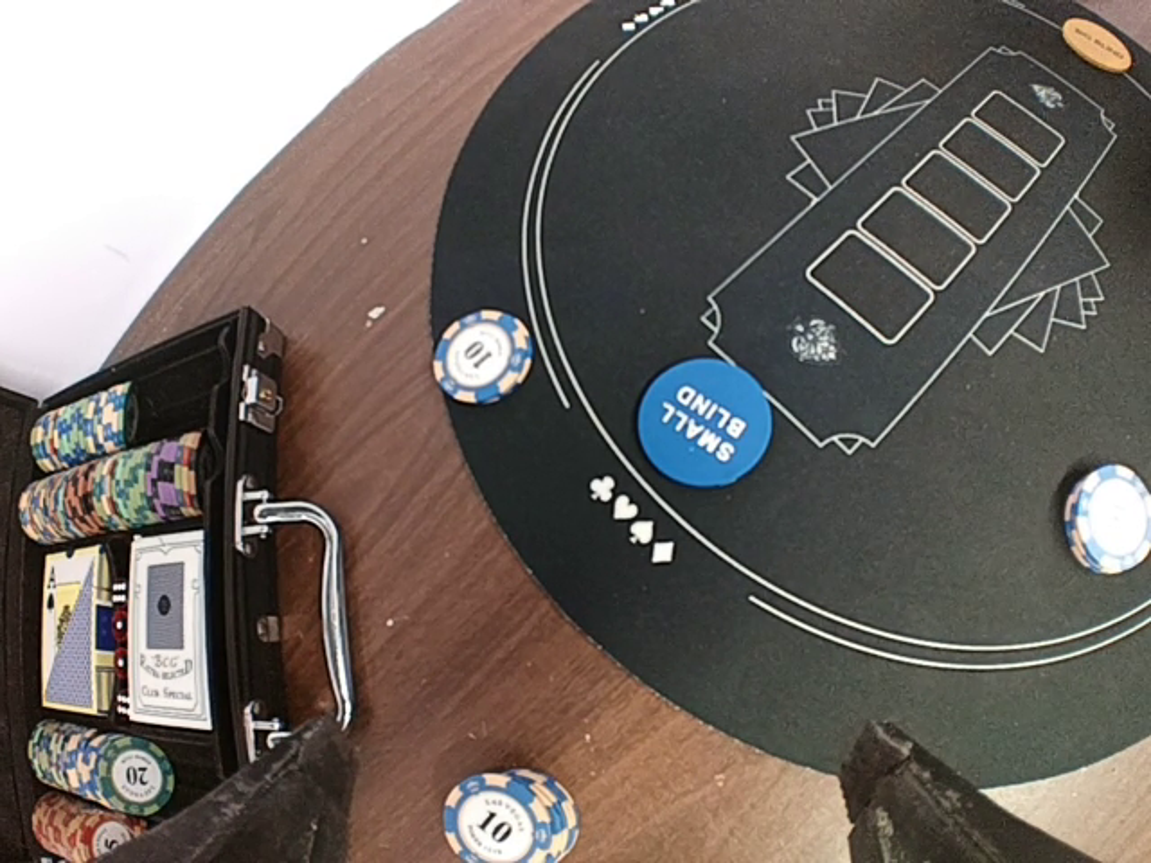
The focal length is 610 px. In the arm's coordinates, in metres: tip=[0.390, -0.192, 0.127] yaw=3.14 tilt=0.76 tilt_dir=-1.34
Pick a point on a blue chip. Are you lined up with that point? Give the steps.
Blue chip: pixel (705, 412)
Going straight down, the gripper lands at: (668, 699)
Gap right in the picture ≈ 0.017 m
Gap up in the picture ≈ 0.101 m
Picture right, in the arm's axes = (cos(yaw), sin(yaw)) = (cos(3.14), sin(3.14)) = (-1.000, 0.002)
Picture up, in the arm's axes = (-sin(yaw), cos(yaw)) = (-0.002, -1.000)
Move = gap right · picture right + gap up · picture up = 0.017 · (-1.000, 0.002) + 0.101 · (-0.002, -1.000) = (-0.017, -0.101) m
Goal = tip + move = (0.390, -0.192) + (-0.017, -0.101) = (0.373, -0.293) m
Length of the move = √((-0.017)² + (-0.101)²) = 0.102 m
Lined up (within 0.02 m)? 0.102 ≥ 0.02, so no
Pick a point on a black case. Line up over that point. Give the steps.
Black case: pixel (238, 382)
Going straight down, the gripper lands at: (668, 699)
Gap right in the picture ≈ -0.180 m
Gap up in the picture ≈ 0.123 m
Picture right, in the arm's axes = (cos(yaw), sin(yaw)) = (cos(3.14), sin(3.14)) = (-1.000, 0.002)
Picture up, in the arm's axes = (-sin(yaw), cos(yaw)) = (-0.002, -1.000)
Move = gap right · picture right + gap up · picture up = -0.180 · (-1.000, 0.002) + 0.123 · (-0.002, -1.000) = (0.180, -0.123) m
Goal = tip + move = (0.390, -0.192) + (0.180, -0.123) = (0.570, -0.315) m
Length of the move = √(0.180² + (-0.123)²) = 0.218 m
Lined up before moving (within 0.02 m)? 0.218 ≥ 0.02, so no
